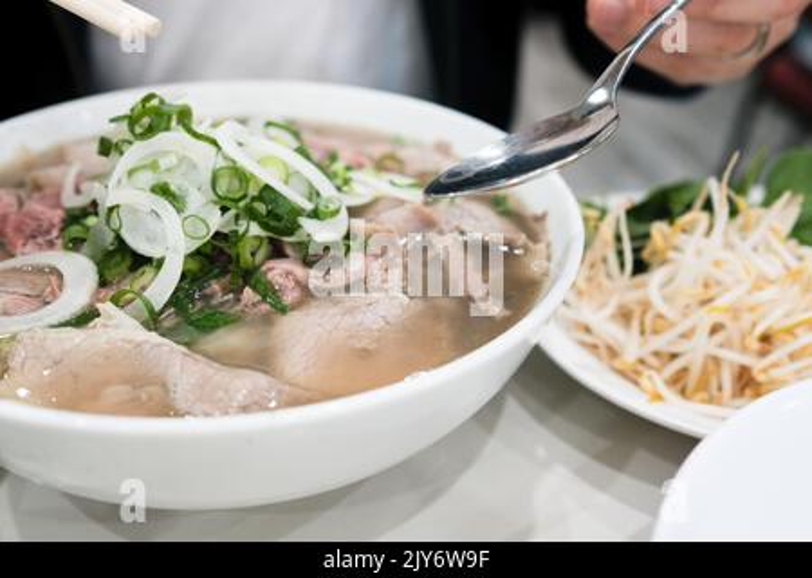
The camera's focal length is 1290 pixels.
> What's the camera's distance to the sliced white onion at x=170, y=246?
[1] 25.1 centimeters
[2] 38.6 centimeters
2
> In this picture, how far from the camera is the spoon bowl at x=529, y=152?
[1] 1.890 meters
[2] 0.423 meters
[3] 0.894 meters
2
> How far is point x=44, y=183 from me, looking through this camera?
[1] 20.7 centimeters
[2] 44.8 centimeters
2
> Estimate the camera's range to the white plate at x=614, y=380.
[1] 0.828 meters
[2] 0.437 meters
2
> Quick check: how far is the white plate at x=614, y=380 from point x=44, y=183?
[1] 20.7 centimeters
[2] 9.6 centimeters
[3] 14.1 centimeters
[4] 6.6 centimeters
1
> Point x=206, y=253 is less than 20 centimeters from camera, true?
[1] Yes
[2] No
2
